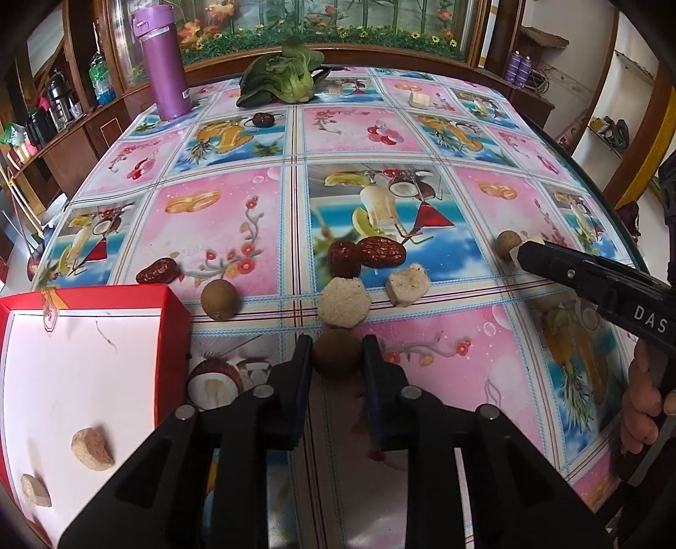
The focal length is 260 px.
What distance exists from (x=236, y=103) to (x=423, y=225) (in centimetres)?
30.2

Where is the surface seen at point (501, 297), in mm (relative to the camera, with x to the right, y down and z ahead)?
(113, 13, 151)

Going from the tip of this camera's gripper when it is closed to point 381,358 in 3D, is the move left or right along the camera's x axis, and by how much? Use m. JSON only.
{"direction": "right", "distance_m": 0.019}

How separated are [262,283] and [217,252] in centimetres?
4.3

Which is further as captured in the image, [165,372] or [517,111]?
[517,111]

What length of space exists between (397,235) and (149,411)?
18.8 centimetres

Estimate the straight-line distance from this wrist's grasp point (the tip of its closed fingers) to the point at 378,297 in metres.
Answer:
0.039

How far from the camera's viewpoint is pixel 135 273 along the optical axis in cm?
15.2

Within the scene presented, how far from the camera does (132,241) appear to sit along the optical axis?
16.8cm

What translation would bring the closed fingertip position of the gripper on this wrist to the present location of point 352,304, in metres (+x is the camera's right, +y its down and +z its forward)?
(0.009, -0.022, -0.002)

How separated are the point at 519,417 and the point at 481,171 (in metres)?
0.237

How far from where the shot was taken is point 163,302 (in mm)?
102

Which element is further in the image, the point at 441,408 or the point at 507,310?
the point at 507,310

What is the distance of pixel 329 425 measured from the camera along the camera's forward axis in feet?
0.362

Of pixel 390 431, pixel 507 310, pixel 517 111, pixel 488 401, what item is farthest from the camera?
pixel 517 111

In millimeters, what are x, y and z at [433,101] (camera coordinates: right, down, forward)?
(168, -303, 347)

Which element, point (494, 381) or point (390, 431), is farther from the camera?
point (494, 381)

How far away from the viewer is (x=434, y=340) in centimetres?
13.5

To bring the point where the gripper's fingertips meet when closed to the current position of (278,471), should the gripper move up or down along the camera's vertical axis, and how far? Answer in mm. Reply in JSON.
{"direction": "down", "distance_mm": 56}

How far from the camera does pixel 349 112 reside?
0.938 ft

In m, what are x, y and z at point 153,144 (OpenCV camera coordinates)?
(-0.252, -0.186, 0.258)

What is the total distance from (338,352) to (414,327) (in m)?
0.053

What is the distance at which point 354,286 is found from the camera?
0.433 ft

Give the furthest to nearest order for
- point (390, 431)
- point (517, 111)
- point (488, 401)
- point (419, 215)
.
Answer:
point (517, 111)
point (419, 215)
point (488, 401)
point (390, 431)

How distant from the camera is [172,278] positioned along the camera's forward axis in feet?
0.484

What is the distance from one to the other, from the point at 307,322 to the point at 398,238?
8.4 centimetres

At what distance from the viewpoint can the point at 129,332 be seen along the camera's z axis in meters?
0.118
